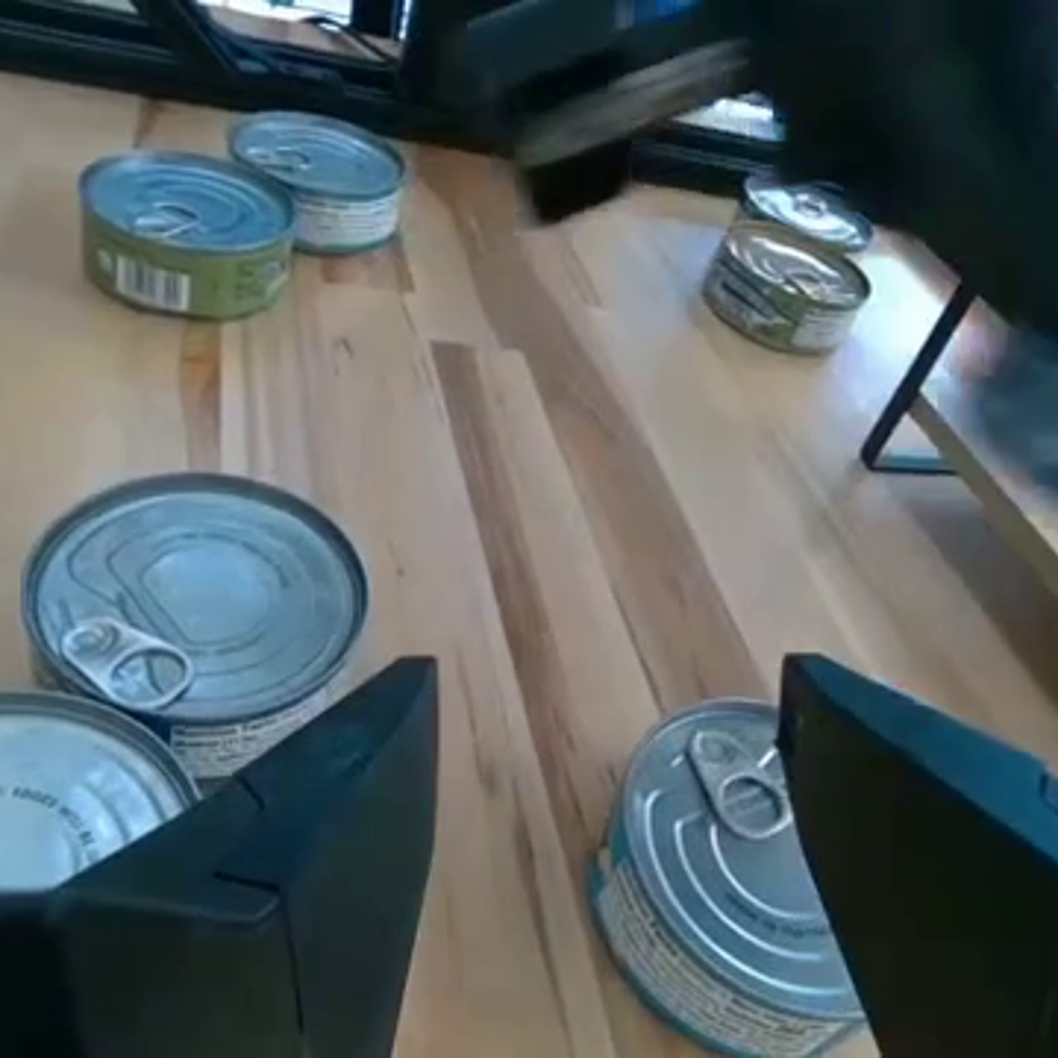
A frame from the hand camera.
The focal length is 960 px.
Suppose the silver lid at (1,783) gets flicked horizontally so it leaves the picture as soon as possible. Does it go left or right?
Left.
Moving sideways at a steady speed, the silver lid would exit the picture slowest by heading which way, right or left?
Right.
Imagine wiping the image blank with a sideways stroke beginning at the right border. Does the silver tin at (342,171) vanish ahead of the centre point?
No.
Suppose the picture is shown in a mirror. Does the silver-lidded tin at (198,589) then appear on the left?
No.
